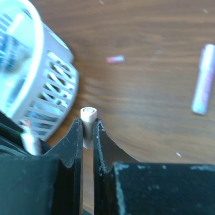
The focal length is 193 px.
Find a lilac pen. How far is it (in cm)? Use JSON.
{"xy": [204, 78], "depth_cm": 30.9}
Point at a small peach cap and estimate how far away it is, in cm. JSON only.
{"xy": [88, 113], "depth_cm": 13.7}
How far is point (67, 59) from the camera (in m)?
0.450
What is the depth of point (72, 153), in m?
0.082
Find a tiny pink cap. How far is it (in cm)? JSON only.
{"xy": [115, 59], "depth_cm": 43.5}
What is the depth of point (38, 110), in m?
0.388
